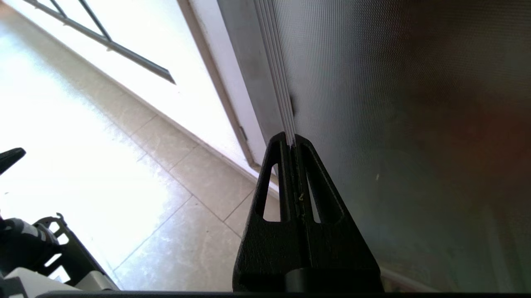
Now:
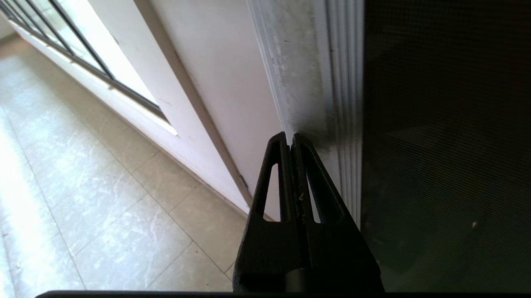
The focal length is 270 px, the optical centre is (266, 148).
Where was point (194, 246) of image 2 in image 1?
[194, 199]
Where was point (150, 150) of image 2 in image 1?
[148, 114]
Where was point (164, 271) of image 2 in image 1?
[166, 221]
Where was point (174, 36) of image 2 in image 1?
out of view
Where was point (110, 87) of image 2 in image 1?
[108, 49]
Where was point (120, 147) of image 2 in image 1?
[118, 111]
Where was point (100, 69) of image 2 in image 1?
[97, 31]
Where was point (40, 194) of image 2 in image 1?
[38, 156]
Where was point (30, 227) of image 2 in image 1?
[31, 186]
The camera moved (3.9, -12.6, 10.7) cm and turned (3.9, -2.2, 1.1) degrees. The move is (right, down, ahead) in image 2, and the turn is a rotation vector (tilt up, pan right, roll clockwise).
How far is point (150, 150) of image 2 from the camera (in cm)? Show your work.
Same point in image 1: (148, 114)
Lens distortion: small
With the camera's turn undone = (148, 114) rotated by (-3.9, 2.2, -1.1) degrees = (160, 135)
Disparity in y = 135 − 150 = -15 px
Pixels from centre = 135 − 148 = -13 px
Depth = (focal length × move down − pixels from centre × move ahead) / disparity = (270 × (-12.6) − (-13) × 10.7) / (-15) = (-3402 − (-139.1)) / (-15) = -3262.9 / (-15) = 217.5 cm
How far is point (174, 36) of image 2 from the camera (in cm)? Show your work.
Same point in image 1: out of view, so can't triangulate
Depth ≈ 69.3 cm
